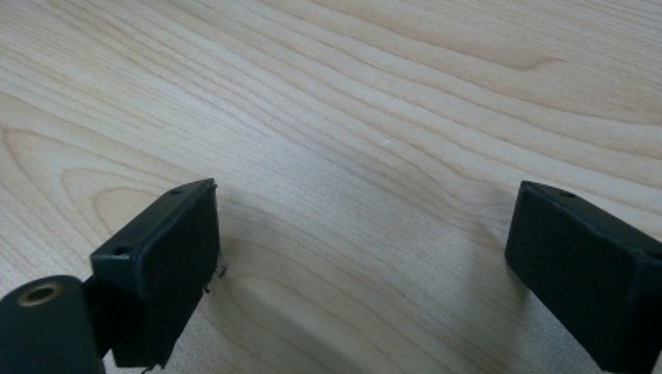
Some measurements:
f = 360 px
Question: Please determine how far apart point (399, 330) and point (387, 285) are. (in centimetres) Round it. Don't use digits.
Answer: one centimetre

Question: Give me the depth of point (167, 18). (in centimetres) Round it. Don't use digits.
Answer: fifteen centimetres

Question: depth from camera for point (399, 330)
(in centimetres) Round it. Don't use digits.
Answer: nine centimetres

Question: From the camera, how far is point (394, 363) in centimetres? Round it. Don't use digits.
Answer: nine centimetres

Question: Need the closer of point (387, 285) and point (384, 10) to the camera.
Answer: point (387, 285)

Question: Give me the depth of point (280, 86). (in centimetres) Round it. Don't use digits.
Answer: thirteen centimetres

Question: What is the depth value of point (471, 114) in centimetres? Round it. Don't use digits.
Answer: twelve centimetres

